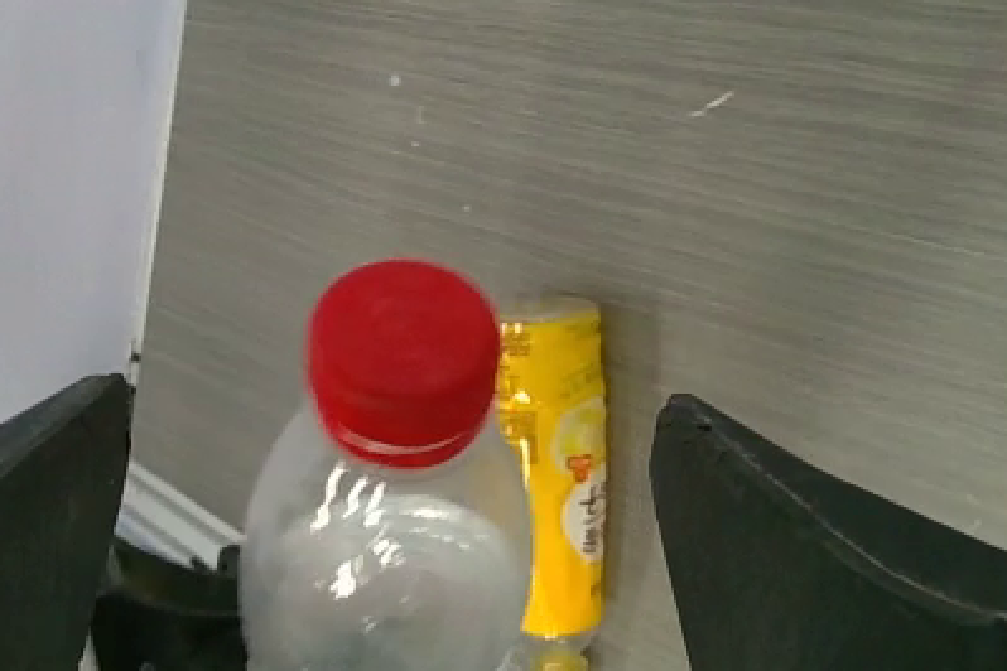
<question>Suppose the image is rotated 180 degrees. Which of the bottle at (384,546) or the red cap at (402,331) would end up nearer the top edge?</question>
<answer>the bottle</answer>
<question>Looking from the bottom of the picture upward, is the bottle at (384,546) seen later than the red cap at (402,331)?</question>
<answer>no</answer>
